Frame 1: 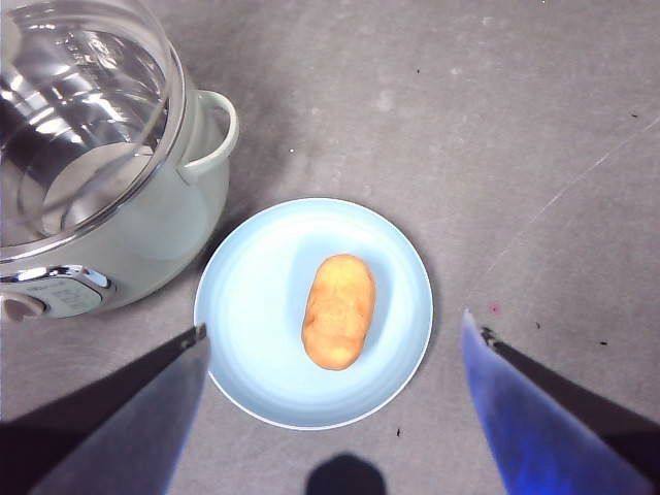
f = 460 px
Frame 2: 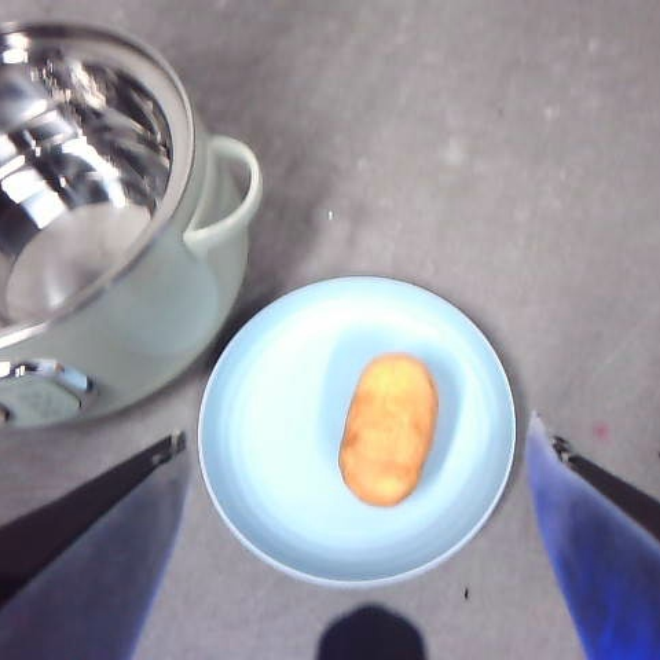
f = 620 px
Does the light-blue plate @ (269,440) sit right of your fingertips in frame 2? No
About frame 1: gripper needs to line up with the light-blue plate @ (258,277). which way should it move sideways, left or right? left
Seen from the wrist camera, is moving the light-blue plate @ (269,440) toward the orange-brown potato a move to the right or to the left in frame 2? right
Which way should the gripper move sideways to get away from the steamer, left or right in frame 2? right
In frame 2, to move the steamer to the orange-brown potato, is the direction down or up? down
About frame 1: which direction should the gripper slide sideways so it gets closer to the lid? left
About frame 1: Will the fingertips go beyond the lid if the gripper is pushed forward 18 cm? No
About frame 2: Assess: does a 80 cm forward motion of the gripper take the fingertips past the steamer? Yes
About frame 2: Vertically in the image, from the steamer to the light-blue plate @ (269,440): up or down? down
